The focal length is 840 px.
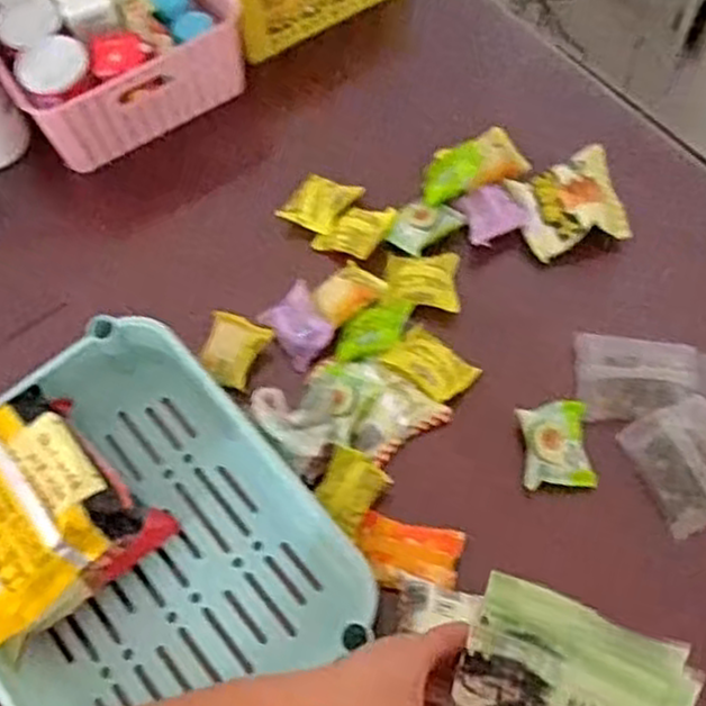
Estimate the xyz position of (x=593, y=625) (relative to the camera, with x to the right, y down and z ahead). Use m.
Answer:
(0.133, 0.151, 0.460)

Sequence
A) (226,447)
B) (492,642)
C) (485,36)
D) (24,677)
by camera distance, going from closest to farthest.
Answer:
(492,642) < (24,677) < (226,447) < (485,36)

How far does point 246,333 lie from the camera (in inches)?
29.80

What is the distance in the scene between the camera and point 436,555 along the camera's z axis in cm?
67.7

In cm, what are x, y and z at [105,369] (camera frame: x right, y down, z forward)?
(-22.0, 1.5, 74.2)

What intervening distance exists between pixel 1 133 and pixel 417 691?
69.2 centimetres

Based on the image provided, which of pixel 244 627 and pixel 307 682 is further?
pixel 244 627

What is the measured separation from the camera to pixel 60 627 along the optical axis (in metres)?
0.670

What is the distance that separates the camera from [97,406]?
2.470 feet

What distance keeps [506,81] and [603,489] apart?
1.540 ft

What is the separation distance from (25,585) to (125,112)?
464mm

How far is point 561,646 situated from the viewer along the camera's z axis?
0.442 metres

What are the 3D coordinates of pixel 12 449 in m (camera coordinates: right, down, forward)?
(-0.270, 0.076, 0.664)

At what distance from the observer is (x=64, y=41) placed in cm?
79.6

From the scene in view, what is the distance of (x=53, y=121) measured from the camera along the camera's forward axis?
31.90 inches

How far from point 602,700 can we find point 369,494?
290 mm

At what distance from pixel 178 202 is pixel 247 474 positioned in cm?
38.8

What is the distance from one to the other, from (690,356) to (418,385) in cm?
24.1

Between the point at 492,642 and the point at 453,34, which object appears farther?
the point at 453,34

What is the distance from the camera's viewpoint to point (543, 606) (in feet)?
1.509

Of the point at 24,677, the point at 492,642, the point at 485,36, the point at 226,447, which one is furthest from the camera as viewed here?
the point at 485,36

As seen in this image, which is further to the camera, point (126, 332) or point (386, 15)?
point (386, 15)

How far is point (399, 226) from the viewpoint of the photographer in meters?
0.798
